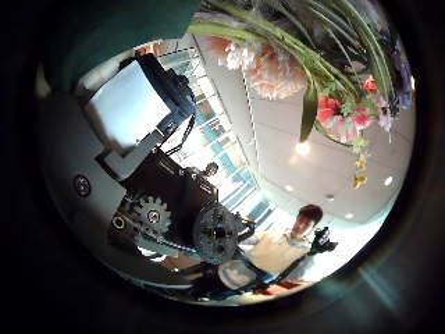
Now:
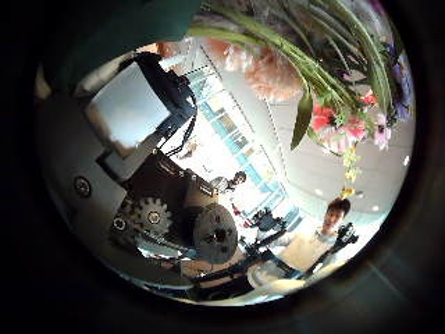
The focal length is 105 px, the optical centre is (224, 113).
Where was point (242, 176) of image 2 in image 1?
[215, 167]
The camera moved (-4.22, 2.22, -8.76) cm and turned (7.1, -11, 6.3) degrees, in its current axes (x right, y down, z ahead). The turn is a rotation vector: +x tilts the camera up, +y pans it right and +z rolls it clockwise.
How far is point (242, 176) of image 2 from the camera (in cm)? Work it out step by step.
In image 1: (215, 167)
Lens distortion: too large to triangulate
Estimated depth ≈ 138.0 cm
